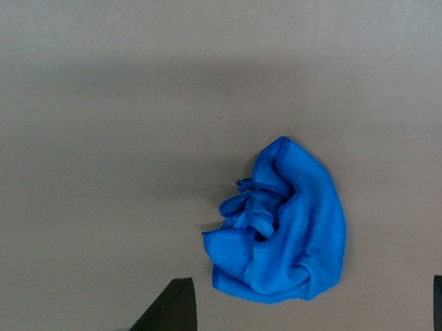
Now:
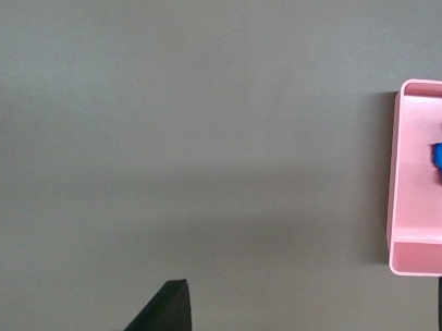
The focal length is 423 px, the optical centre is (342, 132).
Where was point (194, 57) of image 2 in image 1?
[209, 56]
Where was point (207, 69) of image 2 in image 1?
[230, 76]
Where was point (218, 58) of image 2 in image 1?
[248, 59]
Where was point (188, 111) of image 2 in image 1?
[201, 141]
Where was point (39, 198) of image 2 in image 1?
out of view
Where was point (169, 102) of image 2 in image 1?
[169, 127]
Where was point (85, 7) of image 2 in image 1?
out of view
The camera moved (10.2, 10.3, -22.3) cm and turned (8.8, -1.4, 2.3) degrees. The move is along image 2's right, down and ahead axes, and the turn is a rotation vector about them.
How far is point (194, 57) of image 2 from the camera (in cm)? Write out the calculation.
Match in image 1: (209, 56)
Lens distortion: small
Corrected for the turn = (209, 56) rotated by (-8.8, 1.4, -2.3) degrees = (221, 127)
Shift in y = 127 - 57 = 70 px
Pixels from centre = 127 - 132 = -5 px
Depth = (focal length · move down - pixels from centre · move ahead) / shift = (423 · 10.3 - (-5) · (-22.3)) / 70 = (4356.9 - 111.5) / 70 = 4245.4 / 70 = 60.6 cm
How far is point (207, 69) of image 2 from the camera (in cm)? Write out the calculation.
Match in image 1: (230, 76)
Lens distortion: small
Corrected for the turn = (230, 76) rotated by (-8.8, 1.4, -2.3) degrees = (241, 146)
Shift in y = 146 - 69 = 77 px
Pixels from centre = 146 - 132 = 14 px
Depth = (focal length · move down - pixels from centre · move ahead) / shift = (423 · 10.3 - 14 · (-22.3)) / 77 = (4356.9 - (-312.2)) / 77 = 4669.1 / 77 = 60.6 cm
